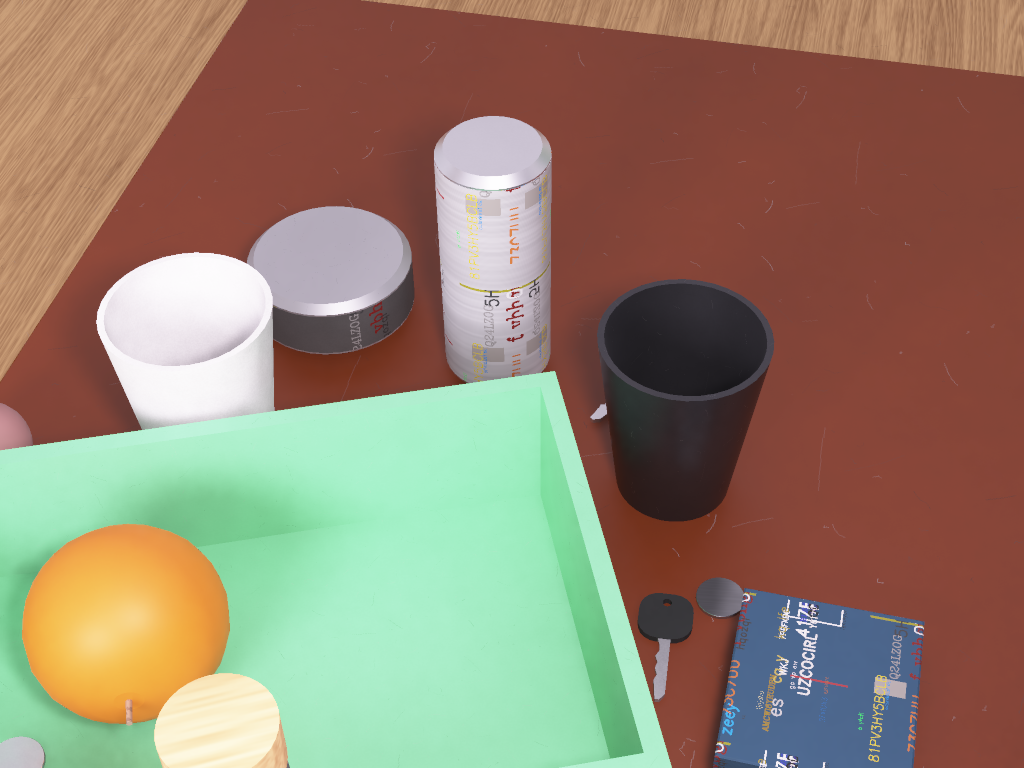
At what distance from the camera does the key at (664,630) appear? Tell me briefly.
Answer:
From the lens, the key at (664,630) is about 0.666 metres away.
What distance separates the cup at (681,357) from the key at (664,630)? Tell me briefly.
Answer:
The real-world distance between the cup at (681,357) and the key at (664,630) is approximately 0.129 metres.
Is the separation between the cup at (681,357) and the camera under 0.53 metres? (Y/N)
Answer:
N
